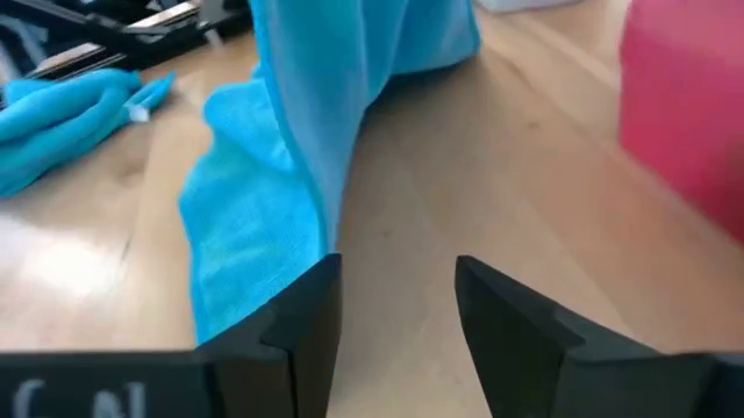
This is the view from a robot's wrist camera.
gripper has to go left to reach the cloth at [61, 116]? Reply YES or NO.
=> YES
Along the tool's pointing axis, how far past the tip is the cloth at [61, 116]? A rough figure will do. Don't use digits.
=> twenty-four centimetres
